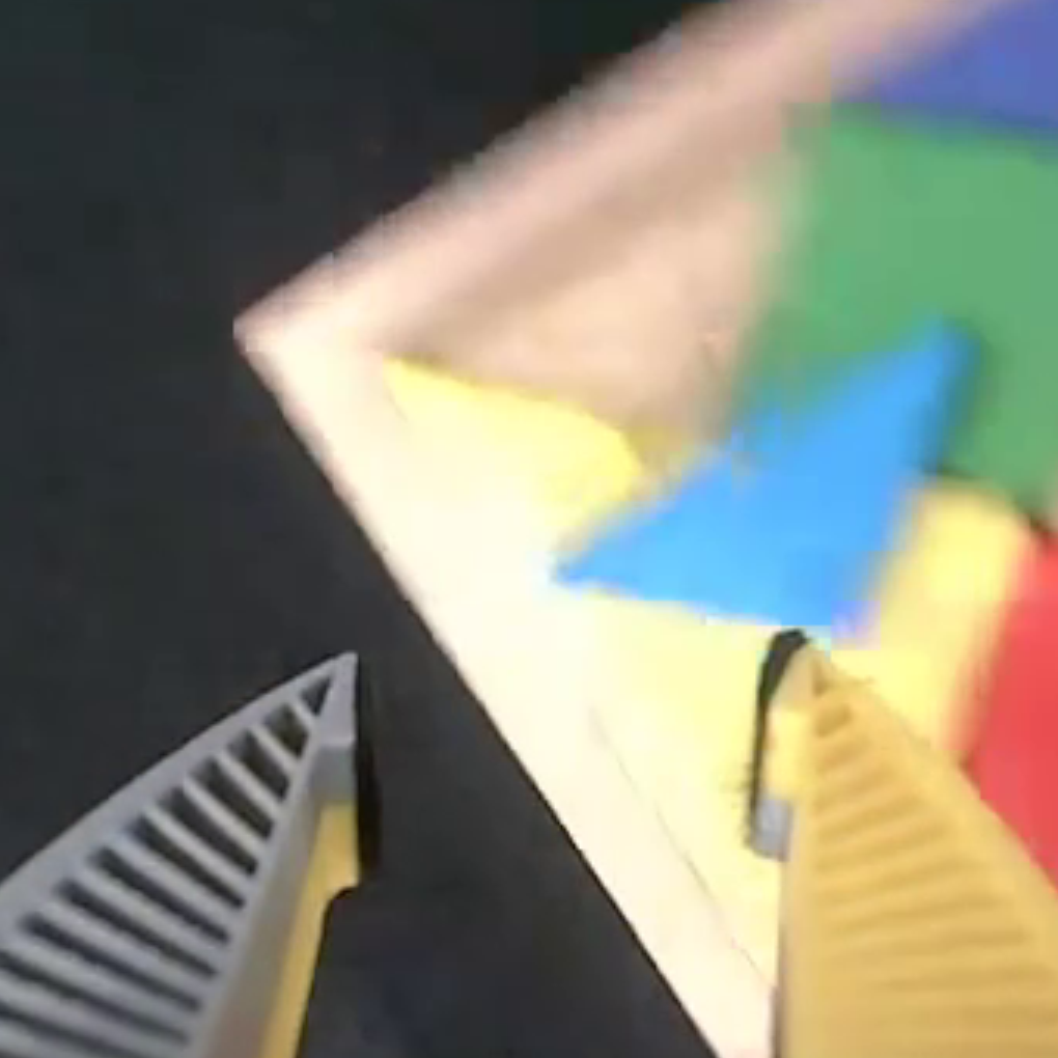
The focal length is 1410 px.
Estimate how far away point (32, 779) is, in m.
0.17
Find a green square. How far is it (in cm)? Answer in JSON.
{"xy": [1019, 238], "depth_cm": 14.1}
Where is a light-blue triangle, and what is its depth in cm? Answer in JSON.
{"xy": [776, 530], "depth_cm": 14.5}
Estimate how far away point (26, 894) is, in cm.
9.5
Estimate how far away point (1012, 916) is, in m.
0.09
